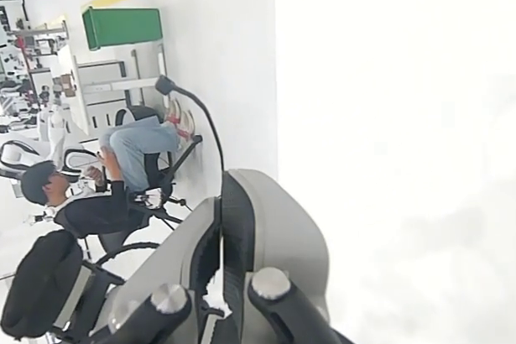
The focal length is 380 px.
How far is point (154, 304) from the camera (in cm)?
8.7
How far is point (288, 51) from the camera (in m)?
0.450
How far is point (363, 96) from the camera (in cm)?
36.3
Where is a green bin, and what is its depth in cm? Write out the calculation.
Location: (109, 27)
Edge pixels: (85, 30), (159, 18)
Span in the image = √((159 - 85)² + (30 - 18)²) = 75 px
Actual span ≈ 48.6 cm
Distance = focal length · actual span / span in the image = 380 · 48.6 / 75 = 246.2 cm
